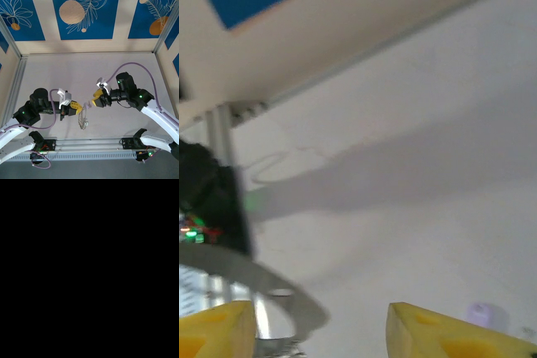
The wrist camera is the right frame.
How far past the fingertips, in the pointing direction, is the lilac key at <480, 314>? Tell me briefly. Estimated 16.5 cm.
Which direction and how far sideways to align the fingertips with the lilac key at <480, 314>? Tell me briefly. 15.7 cm right or so.
